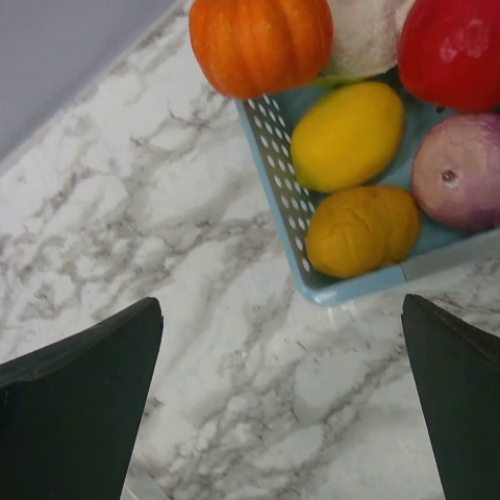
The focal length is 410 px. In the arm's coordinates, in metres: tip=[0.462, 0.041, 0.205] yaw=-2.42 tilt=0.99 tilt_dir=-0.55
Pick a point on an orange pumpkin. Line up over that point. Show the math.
Orange pumpkin: pixel (256, 47)
Spot straight below the gripper: (356, 293)
Error right in the image ≈ -0.034 m
Error up in the image ≈ 0.128 m
Image right, in the arm's axes = (cos(yaw), sin(yaw)) = (cos(-2.42), sin(-2.42)) = (-0.751, -0.661)
Image up, in the arm's axes = (-sin(yaw), cos(yaw)) = (0.661, -0.751)
Move = error right × image right + error up × image up = -0.034 × (-0.751, -0.661) + 0.128 × (0.661, -0.751) = (0.110, -0.074) m
Target = tip + move = (0.462, 0.041) + (0.110, -0.074) = (0.572, -0.033) m
Distance to move = √(0.110² + (-0.074)²) = 0.133 m
Lined up already (within 0.02 m)? 0.133 ≥ 0.02, so no
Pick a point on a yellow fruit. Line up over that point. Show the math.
Yellow fruit: pixel (347, 140)
Spot straight below the gripper: (356, 293)
Error right in the image ≈ -0.009 m
Error up in the image ≈ 0.099 m
Image right, in the arm's axes = (cos(yaw), sin(yaw)) = (cos(-2.42), sin(-2.42)) = (-0.751, -0.661)
Image up, in the arm's axes = (-sin(yaw), cos(yaw)) = (0.661, -0.751)
Move = error right × image right + error up × image up = -0.009 × (-0.751, -0.661) + 0.099 × (0.661, -0.751) = (0.072, -0.068) m
Target = tip + move = (0.462, 0.041) + (0.072, -0.068) = (0.534, -0.027) m
Distance to move = √(0.072² + (-0.068)²) = 0.099 m
Lined up already (within 0.02 m)? 0.099 ≥ 0.02, so no
